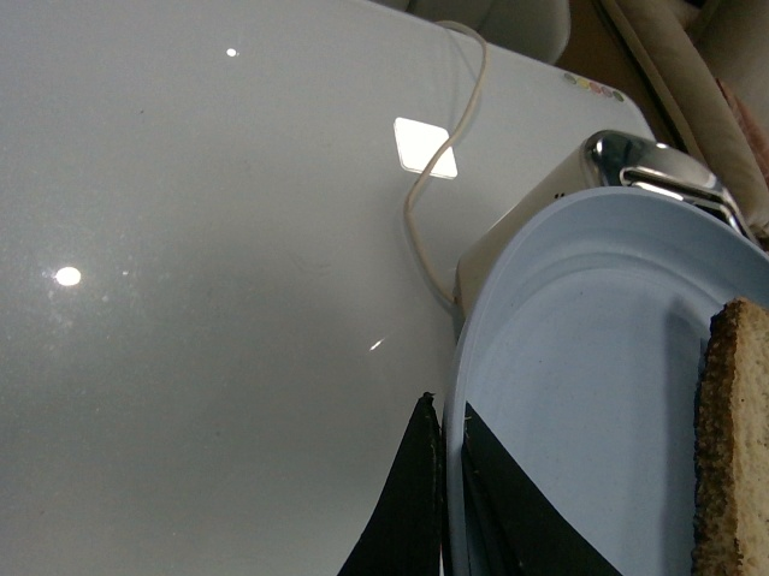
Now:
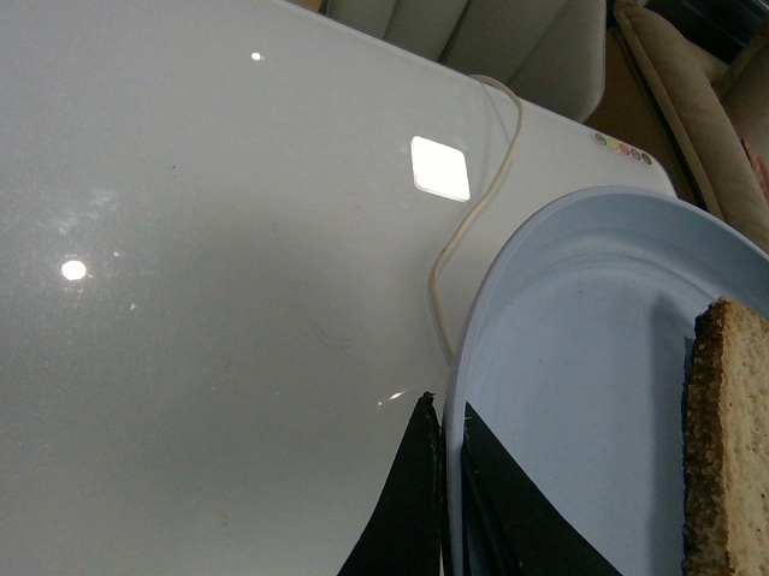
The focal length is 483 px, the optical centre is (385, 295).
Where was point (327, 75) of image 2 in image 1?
[290, 25]
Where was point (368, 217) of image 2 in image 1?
[340, 154]
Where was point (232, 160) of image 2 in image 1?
[201, 106]
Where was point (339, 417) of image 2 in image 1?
[324, 335]
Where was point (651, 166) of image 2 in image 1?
[623, 103]
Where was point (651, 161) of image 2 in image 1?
[623, 98]
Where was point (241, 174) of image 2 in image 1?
[211, 119]
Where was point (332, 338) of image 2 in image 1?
[312, 264]
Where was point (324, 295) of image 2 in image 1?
[301, 226]
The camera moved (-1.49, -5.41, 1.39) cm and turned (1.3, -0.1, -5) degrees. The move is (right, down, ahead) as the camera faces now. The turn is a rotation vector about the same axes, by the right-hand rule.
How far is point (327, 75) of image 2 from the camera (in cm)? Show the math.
Match in image 1: (290, 25)
Lens distortion: small
With the camera's turn undone = (290, 25) rotated by (-1.3, 0.1, 5) degrees = (315, 32)
Parallax in y = 32 − 75 = -43 px
Pixels from centre = 32 − 295 = -263 px
Depth = (focal length × move down − pixels from centre × move ahead) / parallax = (483 × (-5.41) − (-263) × 1.39) / (-43) = (-2613.03 − (-365.57)) / (-43) = -2247.46 / (-43) = 52.3 cm
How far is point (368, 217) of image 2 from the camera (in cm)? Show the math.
Match in image 1: (340, 154)
Lens distortion: small
With the camera's turn undone = (340, 154) rotated by (-1.3, 0.1, 5) degrees = (353, 163)
Parallax in y = 163 − 217 = -54 px
Pixels from centre = 163 − 295 = -132 px
Depth = (focal length × move down − pixels from centre × move ahead) / parallax = (483 × (-5.41) − (-132) × 1.39) / (-54) = (-2613.03 − (-183.48)) / (-54) = -2429.55 / (-54) = 45.0 cm
